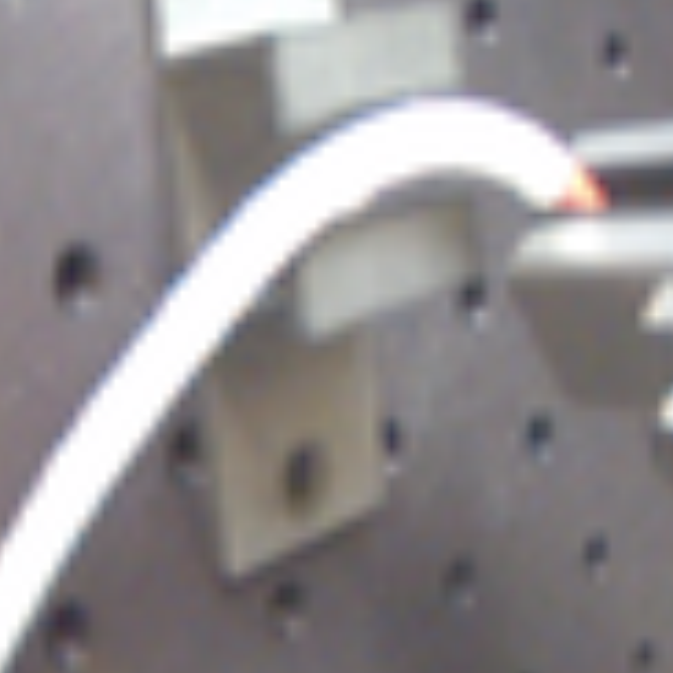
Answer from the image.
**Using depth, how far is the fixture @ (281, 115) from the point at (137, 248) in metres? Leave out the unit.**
0.030

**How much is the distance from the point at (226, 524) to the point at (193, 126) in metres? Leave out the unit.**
0.039

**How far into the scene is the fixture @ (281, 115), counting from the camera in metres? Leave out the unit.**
0.126

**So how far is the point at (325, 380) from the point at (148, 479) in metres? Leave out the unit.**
0.028

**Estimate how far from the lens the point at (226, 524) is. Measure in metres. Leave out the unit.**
0.152

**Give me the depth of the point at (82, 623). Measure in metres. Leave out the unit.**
0.146

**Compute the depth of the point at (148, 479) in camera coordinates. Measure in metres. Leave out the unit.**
0.149

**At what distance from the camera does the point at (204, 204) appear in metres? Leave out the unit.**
0.148

